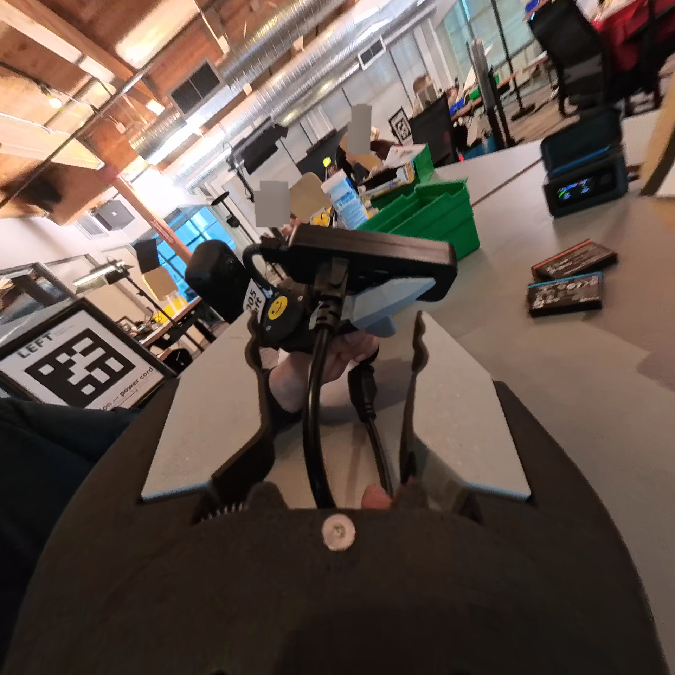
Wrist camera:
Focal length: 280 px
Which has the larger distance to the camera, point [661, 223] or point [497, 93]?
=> point [497, 93]
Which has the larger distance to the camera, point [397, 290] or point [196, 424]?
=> point [397, 290]
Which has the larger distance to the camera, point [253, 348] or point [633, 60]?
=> point [633, 60]
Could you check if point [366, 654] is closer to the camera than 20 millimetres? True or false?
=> false
